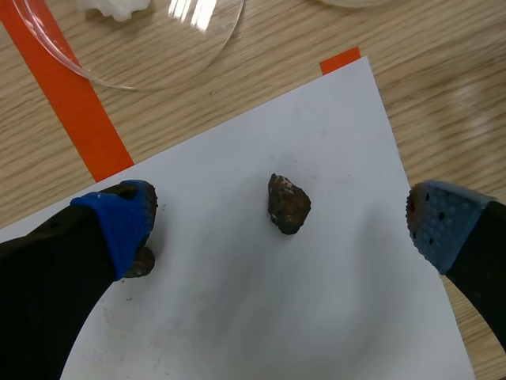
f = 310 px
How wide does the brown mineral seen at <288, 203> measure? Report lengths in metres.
I'd put it at 0.019m.

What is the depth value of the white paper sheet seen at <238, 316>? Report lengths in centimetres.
The camera is 16.5cm from the white paper sheet seen at <238, 316>.

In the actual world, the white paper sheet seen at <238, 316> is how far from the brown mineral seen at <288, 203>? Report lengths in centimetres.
I get 7.2cm.

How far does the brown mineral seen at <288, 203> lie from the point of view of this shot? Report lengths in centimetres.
That's 13.4cm.

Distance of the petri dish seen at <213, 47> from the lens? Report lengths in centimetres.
13.5cm or so.

